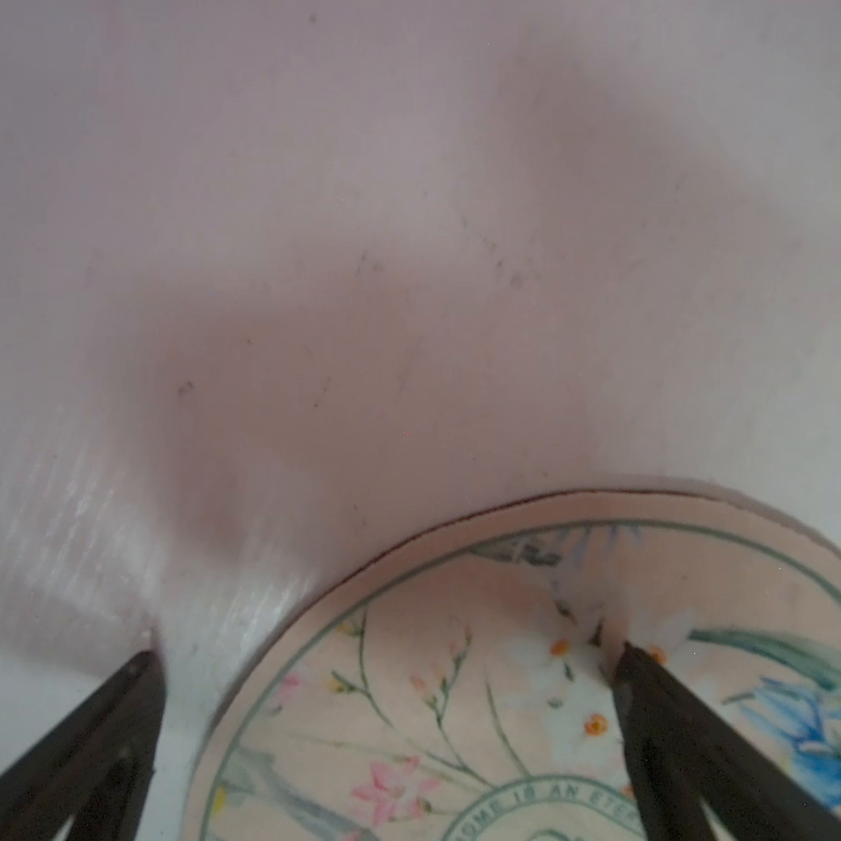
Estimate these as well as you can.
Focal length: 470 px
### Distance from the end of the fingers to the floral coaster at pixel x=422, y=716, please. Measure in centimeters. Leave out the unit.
1.4

